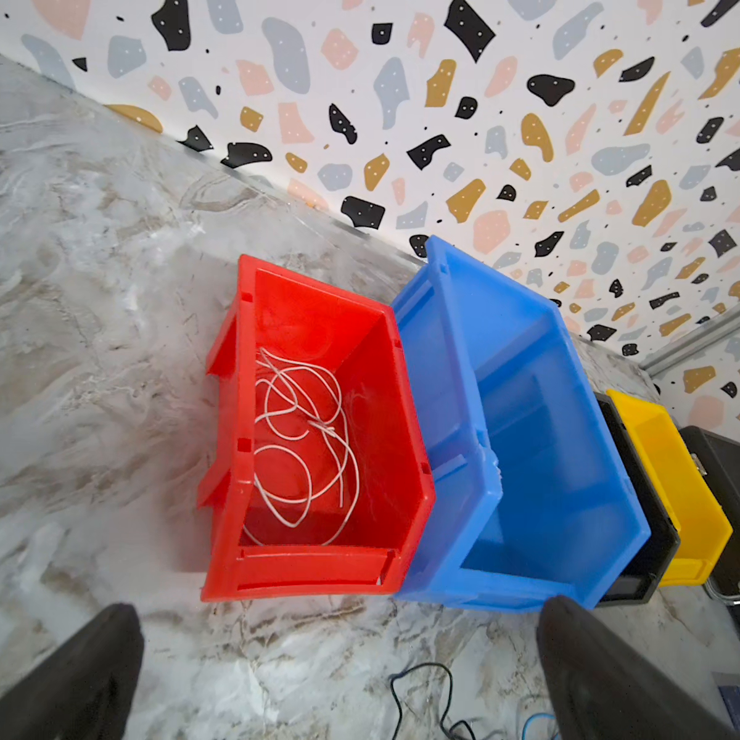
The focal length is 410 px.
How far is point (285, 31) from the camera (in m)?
0.354
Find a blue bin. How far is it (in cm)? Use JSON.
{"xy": [537, 530], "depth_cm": 33.6}
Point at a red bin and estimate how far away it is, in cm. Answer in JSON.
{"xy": [290, 314], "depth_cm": 29.5}
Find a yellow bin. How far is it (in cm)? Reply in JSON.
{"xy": [697, 517], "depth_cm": 44.1}
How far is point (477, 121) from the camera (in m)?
0.436
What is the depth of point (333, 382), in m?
0.344
